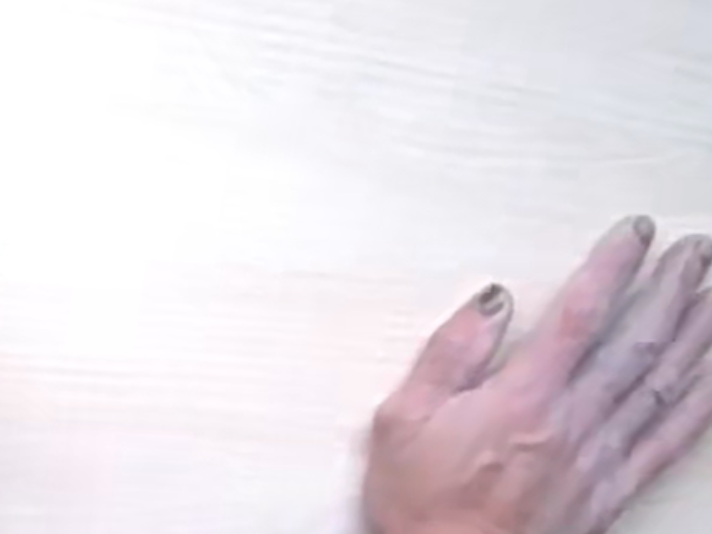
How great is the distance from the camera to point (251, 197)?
0.52 m

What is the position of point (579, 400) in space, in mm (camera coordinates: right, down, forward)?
(87, 52, 531)

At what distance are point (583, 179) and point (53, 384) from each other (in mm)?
230

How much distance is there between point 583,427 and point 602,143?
11.5cm

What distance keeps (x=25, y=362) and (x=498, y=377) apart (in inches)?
7.35

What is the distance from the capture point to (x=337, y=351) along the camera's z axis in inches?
21.10

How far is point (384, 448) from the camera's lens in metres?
0.53

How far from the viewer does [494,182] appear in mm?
537

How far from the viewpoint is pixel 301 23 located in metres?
0.51

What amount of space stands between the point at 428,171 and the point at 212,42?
0.335ft

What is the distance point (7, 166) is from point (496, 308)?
0.20 meters

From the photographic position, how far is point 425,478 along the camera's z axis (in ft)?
1.70

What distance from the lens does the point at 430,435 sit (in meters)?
0.52

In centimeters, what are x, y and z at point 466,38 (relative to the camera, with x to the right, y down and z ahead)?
(4.4, -9.2, 52.9)

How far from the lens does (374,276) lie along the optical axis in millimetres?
535

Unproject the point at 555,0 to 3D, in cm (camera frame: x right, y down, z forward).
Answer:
(8.1, -10.8, 53.2)

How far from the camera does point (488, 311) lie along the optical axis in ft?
1.75

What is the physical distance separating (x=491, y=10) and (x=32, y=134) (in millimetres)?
190
